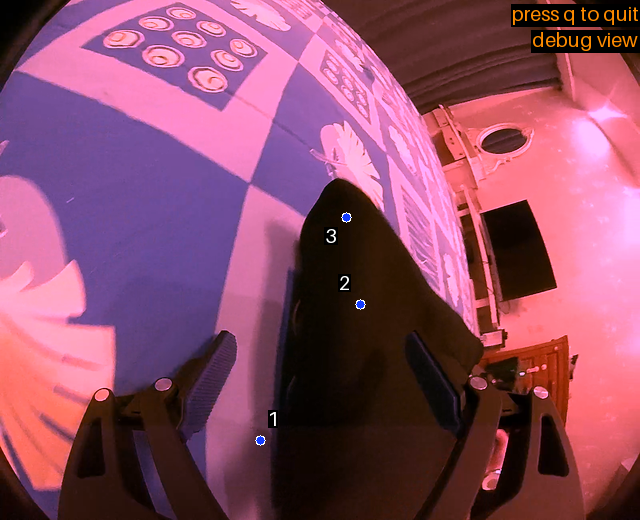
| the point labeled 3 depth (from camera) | 5.7in |
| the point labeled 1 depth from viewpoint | 4.1in |
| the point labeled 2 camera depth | 5.1in |
